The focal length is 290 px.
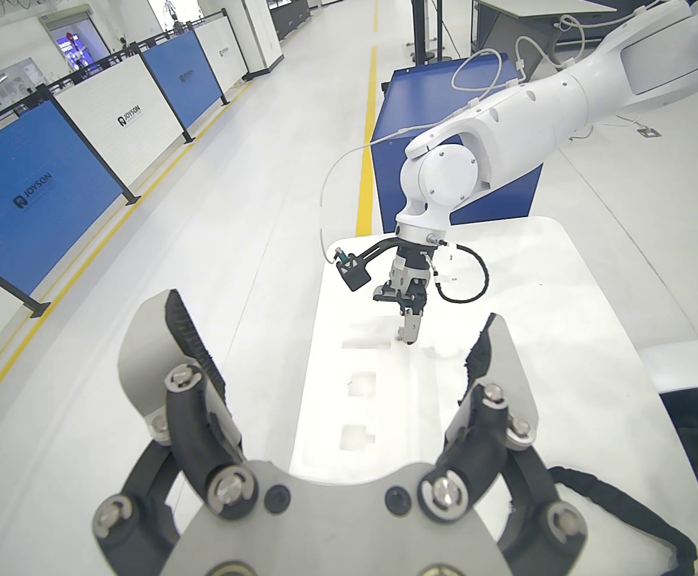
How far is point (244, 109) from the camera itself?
161.72 inches

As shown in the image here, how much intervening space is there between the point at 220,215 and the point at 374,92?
7.832 ft

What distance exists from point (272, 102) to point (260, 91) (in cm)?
82.0

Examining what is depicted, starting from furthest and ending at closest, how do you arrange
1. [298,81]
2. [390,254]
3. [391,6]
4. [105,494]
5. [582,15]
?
[391,6]
[298,81]
[582,15]
[105,494]
[390,254]

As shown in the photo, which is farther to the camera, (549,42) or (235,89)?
(235,89)

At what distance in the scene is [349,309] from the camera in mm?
659

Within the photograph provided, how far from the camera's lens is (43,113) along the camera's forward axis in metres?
2.08

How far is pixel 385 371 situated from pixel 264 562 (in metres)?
0.48

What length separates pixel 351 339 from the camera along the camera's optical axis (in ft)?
1.88

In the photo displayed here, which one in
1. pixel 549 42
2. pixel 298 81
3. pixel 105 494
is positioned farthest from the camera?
pixel 298 81

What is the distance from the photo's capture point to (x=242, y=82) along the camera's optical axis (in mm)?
5327

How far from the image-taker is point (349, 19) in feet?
19.89

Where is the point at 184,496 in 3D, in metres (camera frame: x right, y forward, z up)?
(-0.646, 1.020, -0.817)

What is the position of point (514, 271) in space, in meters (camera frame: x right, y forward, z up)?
(0.369, 0.638, 0.037)

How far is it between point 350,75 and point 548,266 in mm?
4465

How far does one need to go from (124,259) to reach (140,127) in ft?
6.16

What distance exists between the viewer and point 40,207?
2072 millimetres

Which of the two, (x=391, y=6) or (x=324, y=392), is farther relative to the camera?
(x=391, y=6)

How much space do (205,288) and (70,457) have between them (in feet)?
3.56

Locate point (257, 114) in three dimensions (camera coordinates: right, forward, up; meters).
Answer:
(-1.221, 3.792, 2.318)

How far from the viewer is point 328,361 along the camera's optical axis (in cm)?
54.6

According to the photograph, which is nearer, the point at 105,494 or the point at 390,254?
the point at 390,254

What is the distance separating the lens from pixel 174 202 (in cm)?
267.4
